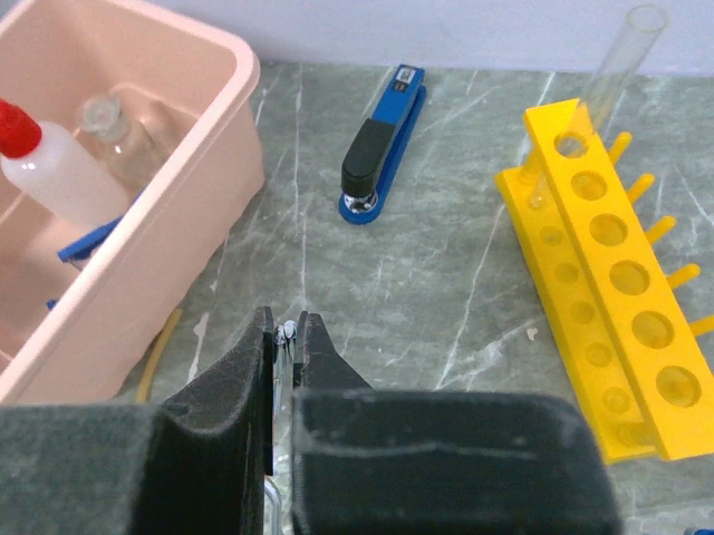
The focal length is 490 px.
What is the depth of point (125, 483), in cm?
3.1
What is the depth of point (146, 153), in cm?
43.5
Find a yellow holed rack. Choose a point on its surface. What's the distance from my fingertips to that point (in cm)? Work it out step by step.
Where the fingertips would meet: pixel (293, 326), depth ≈ 14.9 cm
Yellow holed rack: pixel (646, 385), depth ≈ 26.0 cm
Forward = object depth - fingertip depth = 26.0 - 14.9 = 11.1 cm
Right of the fingertips ≈ 18.7 cm
Down from the fingertips ≈ 4.6 cm
Straight-line distance = √(forward² + right² + down²) = √(11.1² + 18.7² + 4.6²) = 22.2 cm
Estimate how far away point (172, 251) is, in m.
0.35
